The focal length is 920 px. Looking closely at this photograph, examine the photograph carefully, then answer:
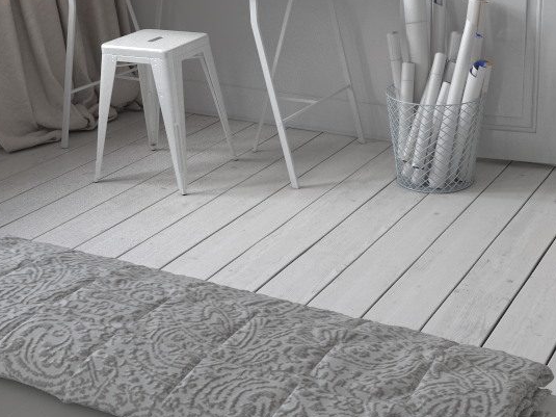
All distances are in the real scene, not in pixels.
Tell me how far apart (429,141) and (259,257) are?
2.73 ft

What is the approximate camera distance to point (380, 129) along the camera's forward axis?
12.8 ft

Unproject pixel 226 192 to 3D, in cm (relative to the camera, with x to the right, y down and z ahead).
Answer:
(-19, -6, 345)

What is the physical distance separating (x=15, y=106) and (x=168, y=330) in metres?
2.85

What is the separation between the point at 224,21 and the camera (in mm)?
4132

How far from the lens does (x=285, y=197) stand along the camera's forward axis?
133 inches

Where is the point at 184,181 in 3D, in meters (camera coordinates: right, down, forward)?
(-0.34, -0.10, 3.44)

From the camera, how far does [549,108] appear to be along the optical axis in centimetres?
341

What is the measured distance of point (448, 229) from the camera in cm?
305

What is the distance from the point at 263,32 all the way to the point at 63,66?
872 millimetres

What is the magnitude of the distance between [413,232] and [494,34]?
2.91 feet

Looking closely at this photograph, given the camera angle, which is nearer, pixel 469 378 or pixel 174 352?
pixel 469 378

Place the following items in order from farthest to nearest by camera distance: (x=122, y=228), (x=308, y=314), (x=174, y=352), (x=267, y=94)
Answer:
(x=267, y=94)
(x=122, y=228)
(x=308, y=314)
(x=174, y=352)

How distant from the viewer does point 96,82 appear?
4019 mm

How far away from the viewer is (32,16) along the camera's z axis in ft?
12.6

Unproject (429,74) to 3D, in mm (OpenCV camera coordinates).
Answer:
(566, -501, 3390)

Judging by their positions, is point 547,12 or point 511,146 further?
point 511,146

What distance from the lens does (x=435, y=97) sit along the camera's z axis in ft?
10.9

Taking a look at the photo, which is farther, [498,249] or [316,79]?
[316,79]

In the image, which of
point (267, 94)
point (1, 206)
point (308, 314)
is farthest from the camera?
point (267, 94)

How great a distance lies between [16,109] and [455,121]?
1875 mm

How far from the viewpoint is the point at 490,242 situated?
2.94 metres

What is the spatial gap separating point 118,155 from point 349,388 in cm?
283
